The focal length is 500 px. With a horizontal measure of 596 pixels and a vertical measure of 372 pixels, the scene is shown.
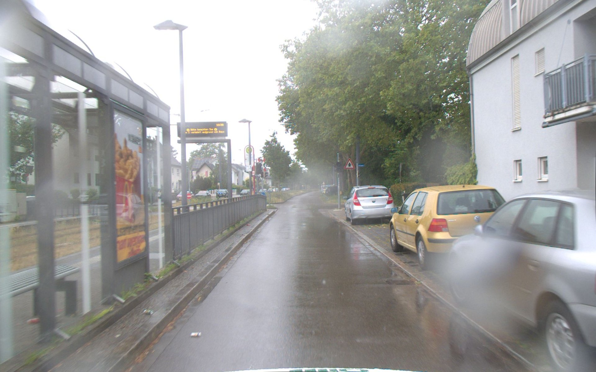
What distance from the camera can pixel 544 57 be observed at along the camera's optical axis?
1430cm

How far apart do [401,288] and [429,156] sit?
75.6 feet

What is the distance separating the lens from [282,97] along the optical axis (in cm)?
5479

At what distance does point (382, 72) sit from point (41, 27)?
2330 cm

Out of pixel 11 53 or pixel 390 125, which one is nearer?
pixel 11 53

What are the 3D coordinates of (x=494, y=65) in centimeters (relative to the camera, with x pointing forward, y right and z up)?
(1775, 680, 397)

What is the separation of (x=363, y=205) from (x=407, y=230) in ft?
29.5

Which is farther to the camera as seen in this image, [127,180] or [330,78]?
[330,78]

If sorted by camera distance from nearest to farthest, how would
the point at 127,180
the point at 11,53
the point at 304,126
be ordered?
the point at 11,53 < the point at 127,180 < the point at 304,126

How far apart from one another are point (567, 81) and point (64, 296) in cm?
1124

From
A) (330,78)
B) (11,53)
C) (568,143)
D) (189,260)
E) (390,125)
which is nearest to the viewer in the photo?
(11,53)

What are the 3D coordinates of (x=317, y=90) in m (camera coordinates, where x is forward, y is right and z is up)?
(33.23, 0.99, 5.86)

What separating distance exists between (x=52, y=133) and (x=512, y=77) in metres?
15.3

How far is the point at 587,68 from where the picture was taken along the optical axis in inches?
420

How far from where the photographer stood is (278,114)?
5636cm

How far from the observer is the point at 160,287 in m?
7.02

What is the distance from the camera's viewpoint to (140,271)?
6643mm

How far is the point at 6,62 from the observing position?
409 centimetres

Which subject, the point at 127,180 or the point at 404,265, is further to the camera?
the point at 404,265

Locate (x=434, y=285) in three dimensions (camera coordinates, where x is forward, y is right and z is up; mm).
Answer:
(7774, 2035, -1525)

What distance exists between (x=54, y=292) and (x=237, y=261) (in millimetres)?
6493

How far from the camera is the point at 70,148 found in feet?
176

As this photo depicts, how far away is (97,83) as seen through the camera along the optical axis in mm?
5268
